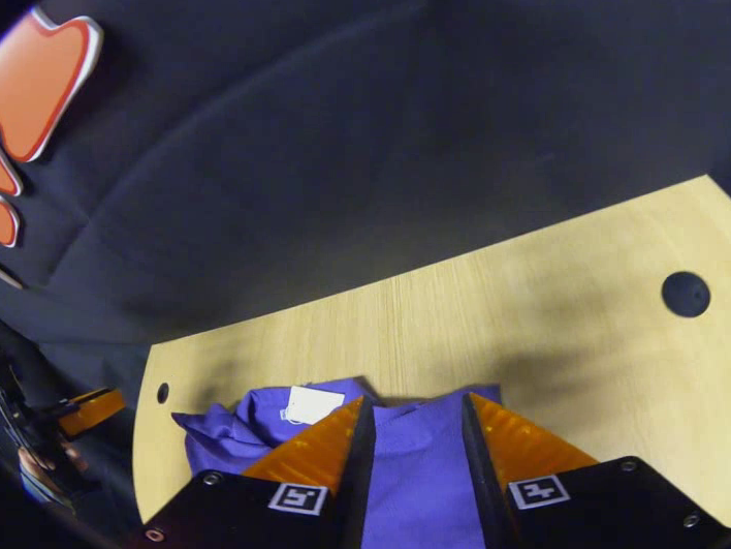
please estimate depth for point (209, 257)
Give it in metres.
It's roughly 0.311 metres from the lens.
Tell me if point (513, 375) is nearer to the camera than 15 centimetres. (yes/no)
no
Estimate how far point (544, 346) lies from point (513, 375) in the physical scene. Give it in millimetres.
Approximately 41 millimetres.
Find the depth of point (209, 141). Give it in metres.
Looks like 0.173 metres.
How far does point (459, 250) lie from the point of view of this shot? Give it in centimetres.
About 35.8 centimetres from the camera.
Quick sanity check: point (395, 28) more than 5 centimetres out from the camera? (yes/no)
yes
